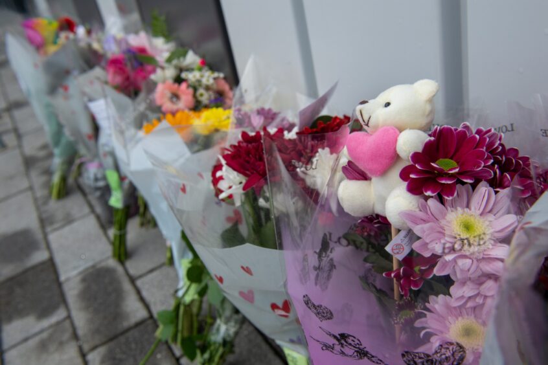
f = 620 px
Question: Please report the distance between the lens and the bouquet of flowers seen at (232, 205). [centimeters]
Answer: about 76.3 centimeters

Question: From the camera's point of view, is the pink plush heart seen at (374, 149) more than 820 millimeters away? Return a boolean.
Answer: false

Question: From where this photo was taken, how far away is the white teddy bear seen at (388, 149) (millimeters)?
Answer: about 559 millimeters

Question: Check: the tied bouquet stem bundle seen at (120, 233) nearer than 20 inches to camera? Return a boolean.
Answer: false

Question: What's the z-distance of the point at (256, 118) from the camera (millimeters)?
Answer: about 844 millimeters

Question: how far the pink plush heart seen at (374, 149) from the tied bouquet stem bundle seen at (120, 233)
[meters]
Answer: about 0.968 meters

